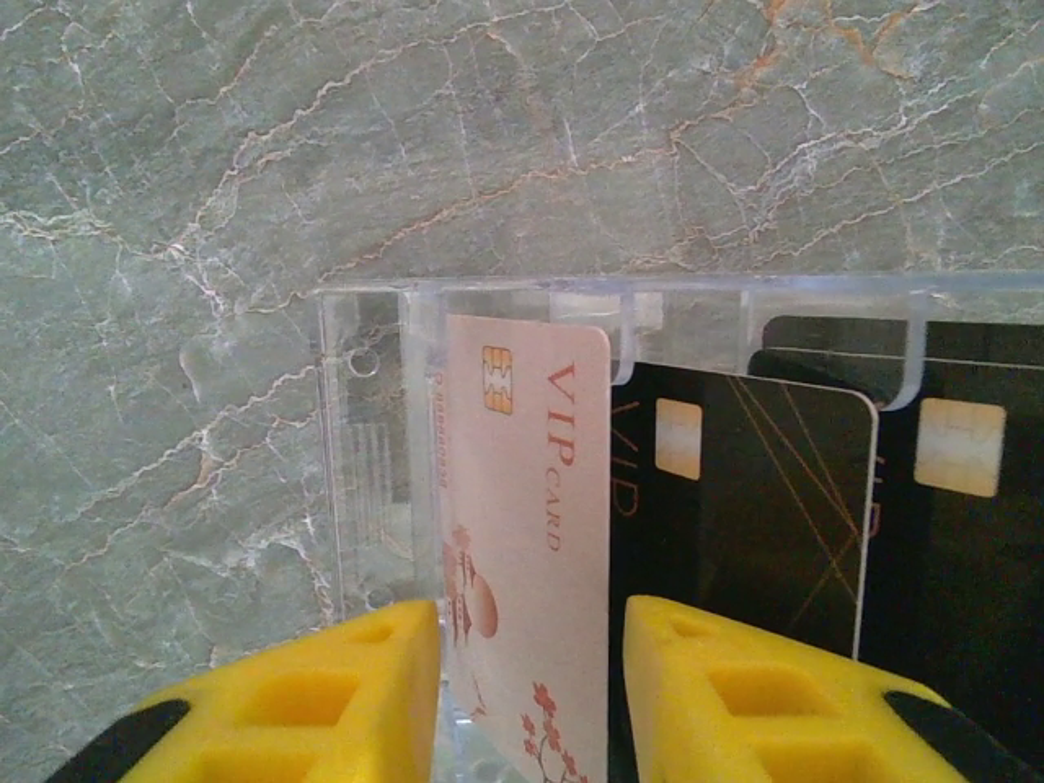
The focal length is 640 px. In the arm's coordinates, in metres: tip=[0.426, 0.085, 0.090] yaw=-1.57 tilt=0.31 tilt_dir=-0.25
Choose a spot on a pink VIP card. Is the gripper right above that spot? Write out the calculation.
Pink VIP card: at (530, 473)
Spot straight below the gripper: (524, 583)
Offset right in the picture ≈ 0.001 m
Offset up in the picture ≈ 0.019 m
Picture right, in the arm's axes = (cos(yaw), sin(yaw)) = (cos(-1.57), sin(-1.57)) = (0.001, -1.000)
Picture up, in the arm's axes = (-sin(yaw), cos(yaw)) = (1.000, 0.001)
Move = offset right × picture right + offset up × picture up = 0.001 × (0.001, -1.000) + 0.019 × (1.000, 0.001) = (0.019, -0.001) m
Goal = tip + move = (0.426, 0.085) + (0.019, -0.001) = (0.445, 0.084) m
Length of the move = √(0.019² + (-0.001)²) = 0.019 m
Lined up (within 0.02 m)? 0.019 < 0.02, so yes
